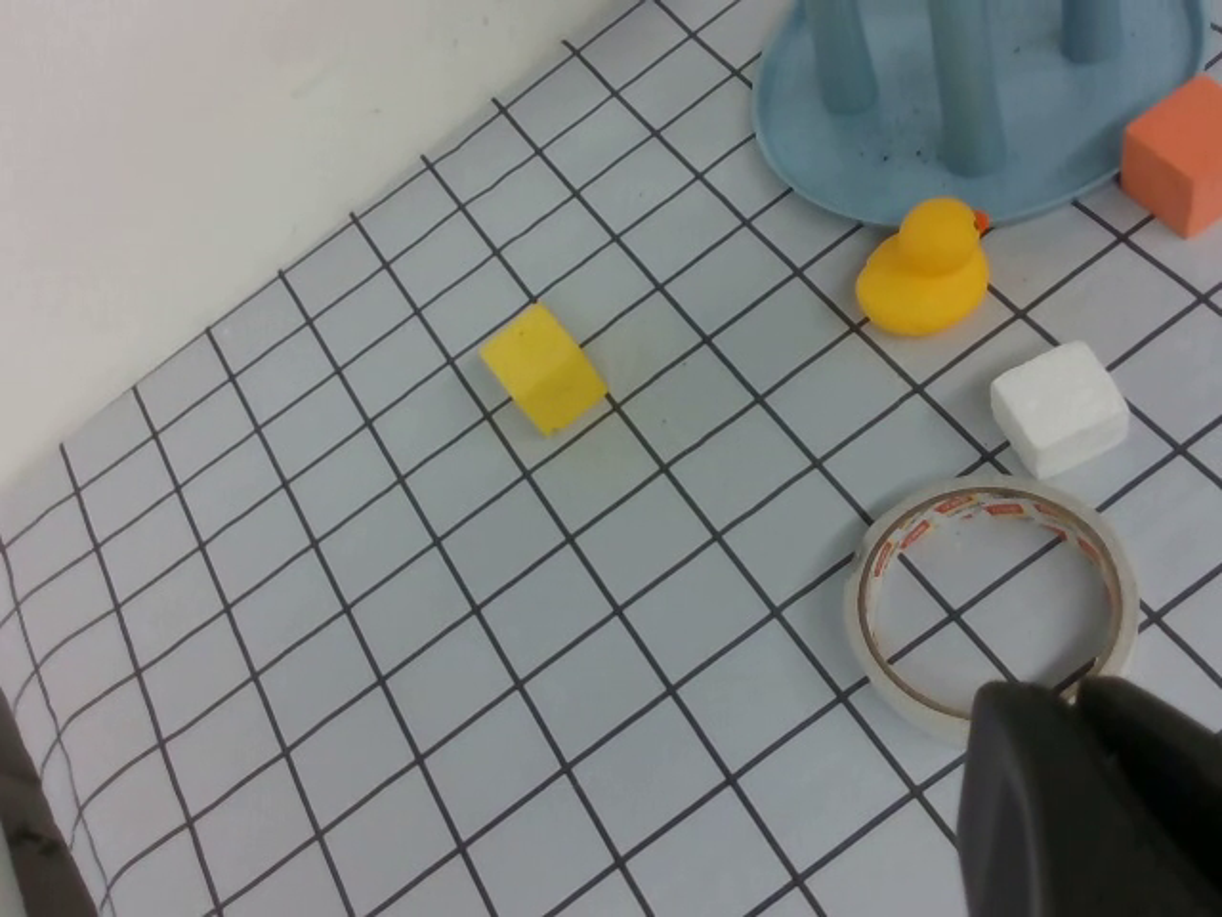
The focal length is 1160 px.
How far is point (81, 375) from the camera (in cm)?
60.4
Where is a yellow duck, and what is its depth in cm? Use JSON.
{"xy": [923, 281], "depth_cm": 44.9}
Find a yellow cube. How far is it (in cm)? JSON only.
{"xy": [537, 362], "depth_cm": 48.3}
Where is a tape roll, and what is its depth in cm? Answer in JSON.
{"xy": [982, 495], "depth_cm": 40.7}
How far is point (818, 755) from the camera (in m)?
0.400
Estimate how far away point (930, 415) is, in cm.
44.6
